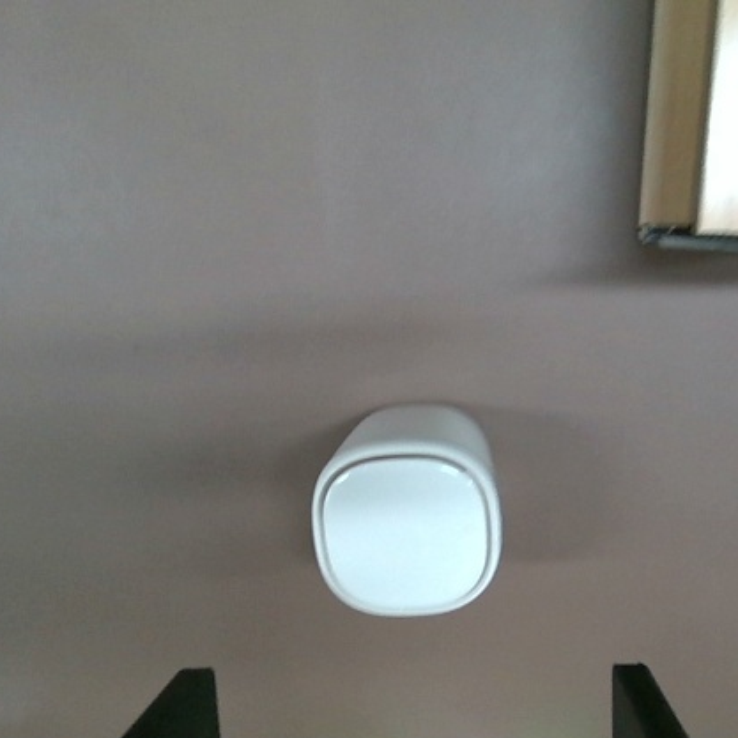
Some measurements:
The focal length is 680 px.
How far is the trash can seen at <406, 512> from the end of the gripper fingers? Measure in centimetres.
That's about 32.1 centimetres.
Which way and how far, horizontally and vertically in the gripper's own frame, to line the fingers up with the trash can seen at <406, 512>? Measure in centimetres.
You'd move 3.2 centimetres to the left and 4.7 centimetres down.
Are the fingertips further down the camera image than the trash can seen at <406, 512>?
Yes.
